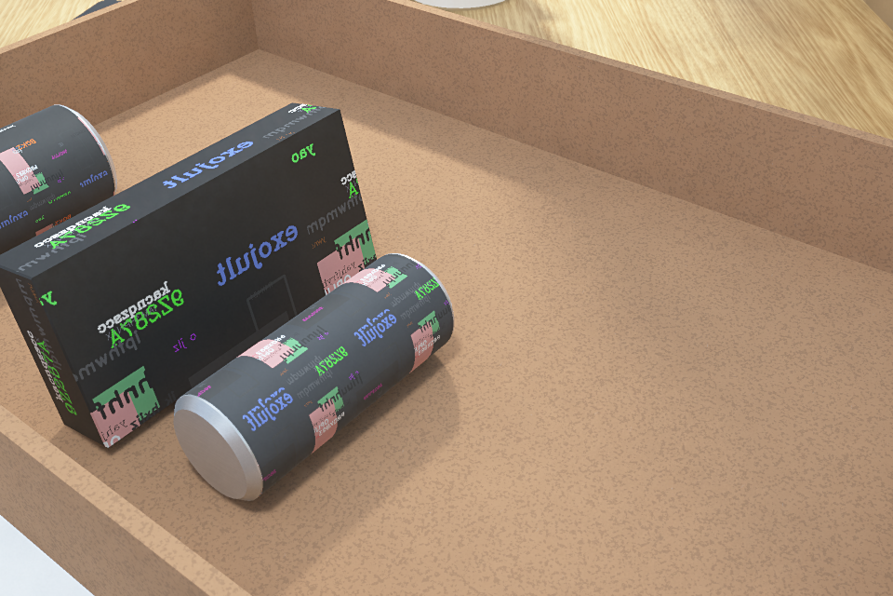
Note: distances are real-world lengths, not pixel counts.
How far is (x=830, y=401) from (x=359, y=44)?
420mm

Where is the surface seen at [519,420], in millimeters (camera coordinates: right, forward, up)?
(34, 475, -57)

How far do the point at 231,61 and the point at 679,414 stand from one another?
48.3 cm

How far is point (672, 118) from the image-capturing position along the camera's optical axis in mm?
595

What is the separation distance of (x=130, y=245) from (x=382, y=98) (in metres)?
0.328

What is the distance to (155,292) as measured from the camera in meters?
0.462

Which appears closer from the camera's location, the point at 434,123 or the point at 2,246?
the point at 2,246

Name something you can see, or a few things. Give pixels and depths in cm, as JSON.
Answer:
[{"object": "can", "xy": [313, 376], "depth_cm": 43.4}]

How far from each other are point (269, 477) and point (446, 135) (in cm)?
33.4

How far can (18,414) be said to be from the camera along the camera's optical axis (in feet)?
1.603

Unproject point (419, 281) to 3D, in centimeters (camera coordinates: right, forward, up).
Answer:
(-1.2, 48.0, 0.8)

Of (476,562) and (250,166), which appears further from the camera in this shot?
(250,166)

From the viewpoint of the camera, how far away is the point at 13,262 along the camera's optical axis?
43.2cm

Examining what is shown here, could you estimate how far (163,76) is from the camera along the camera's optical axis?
749mm

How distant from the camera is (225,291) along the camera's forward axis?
492 mm

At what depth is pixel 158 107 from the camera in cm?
73.7

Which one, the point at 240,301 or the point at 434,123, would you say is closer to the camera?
the point at 240,301

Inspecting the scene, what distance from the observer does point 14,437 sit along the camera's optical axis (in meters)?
0.375
